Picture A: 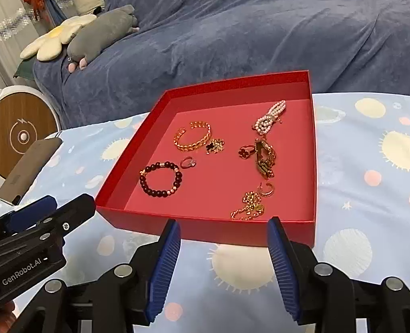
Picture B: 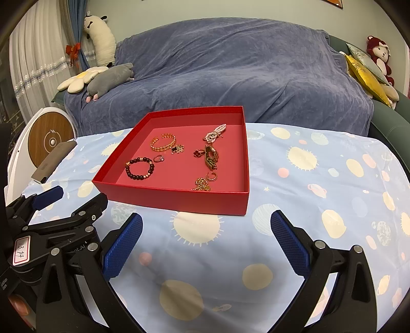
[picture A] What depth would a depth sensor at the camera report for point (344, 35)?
about 22.7 inches
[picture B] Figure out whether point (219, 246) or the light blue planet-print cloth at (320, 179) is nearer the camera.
point (219, 246)
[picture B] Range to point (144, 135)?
about 14.5 inches
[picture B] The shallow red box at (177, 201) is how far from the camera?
about 7.7 inches
